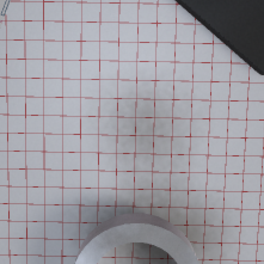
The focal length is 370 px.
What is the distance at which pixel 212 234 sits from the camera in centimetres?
31.9

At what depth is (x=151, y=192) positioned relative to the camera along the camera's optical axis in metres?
0.314

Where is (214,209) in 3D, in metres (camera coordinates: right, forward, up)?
(0.070, 0.316, -0.066)

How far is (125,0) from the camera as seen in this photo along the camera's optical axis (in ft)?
0.966

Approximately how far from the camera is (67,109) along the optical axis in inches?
11.98

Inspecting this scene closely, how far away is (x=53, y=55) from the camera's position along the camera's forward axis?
11.77 inches

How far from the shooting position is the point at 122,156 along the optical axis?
1.016ft

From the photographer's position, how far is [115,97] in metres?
0.304

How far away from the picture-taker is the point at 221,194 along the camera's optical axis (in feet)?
1.032

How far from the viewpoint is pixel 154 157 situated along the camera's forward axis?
1.017 feet
